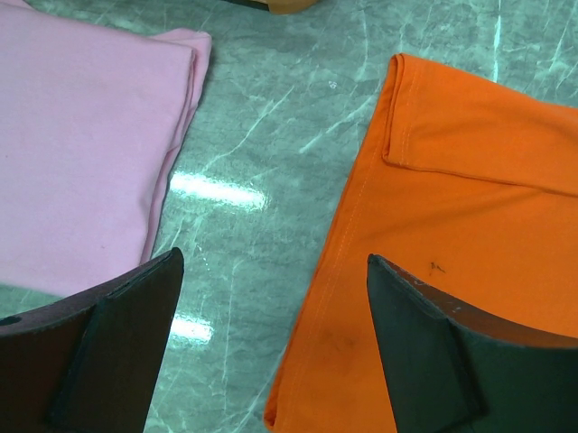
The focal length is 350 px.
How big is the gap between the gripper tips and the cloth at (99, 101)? 0.207 m
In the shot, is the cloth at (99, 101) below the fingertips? no
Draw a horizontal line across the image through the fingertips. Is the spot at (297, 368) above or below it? below
